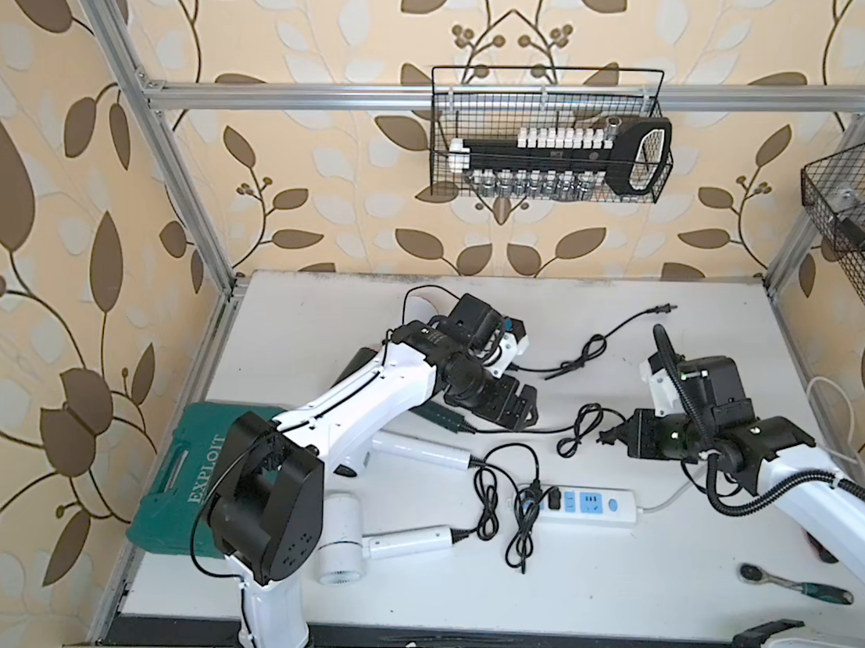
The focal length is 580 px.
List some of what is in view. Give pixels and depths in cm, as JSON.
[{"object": "white blue power strip", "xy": [595, 505], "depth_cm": 88.7}, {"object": "socket set rail black", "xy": [630, 153], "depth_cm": 85.2}, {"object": "white hair dryer", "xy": [595, 346], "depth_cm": 111.2}]
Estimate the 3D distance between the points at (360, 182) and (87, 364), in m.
0.540
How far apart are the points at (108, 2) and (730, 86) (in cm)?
95.6
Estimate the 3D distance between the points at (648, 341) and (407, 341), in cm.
64.2
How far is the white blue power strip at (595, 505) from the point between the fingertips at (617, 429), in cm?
12.8
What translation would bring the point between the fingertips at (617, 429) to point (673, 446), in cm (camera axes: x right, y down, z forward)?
3.4, -0.1, -13.6
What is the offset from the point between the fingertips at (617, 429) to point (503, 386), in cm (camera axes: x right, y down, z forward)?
-17.5, -7.2, -7.8
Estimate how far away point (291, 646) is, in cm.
63.8
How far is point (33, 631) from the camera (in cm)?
72.5
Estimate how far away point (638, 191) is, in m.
0.903
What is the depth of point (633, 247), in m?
1.201
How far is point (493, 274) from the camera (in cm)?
126.7
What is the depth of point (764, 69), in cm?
91.1
